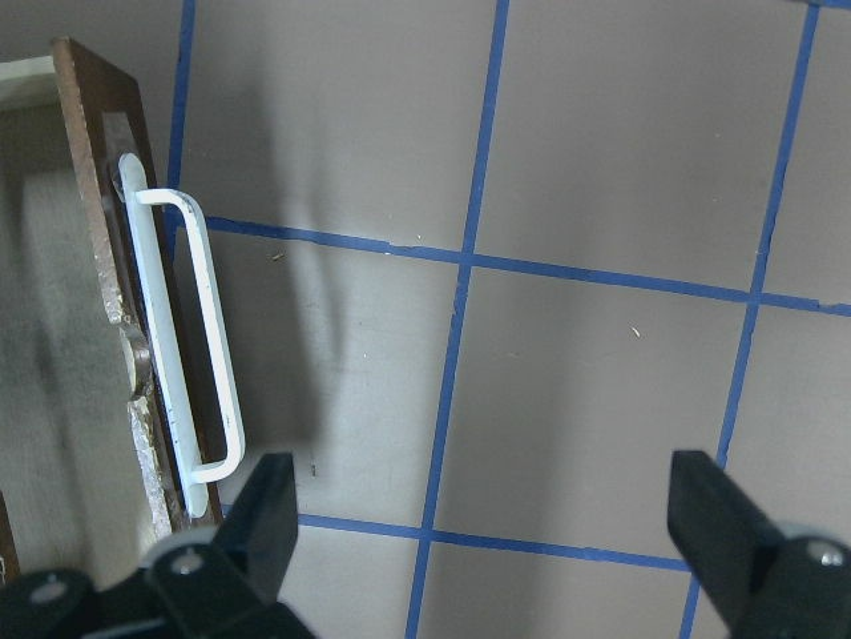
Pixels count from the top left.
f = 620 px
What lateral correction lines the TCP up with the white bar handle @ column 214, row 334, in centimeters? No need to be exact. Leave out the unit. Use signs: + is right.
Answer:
-14
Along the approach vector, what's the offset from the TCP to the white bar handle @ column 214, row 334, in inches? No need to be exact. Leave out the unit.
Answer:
8
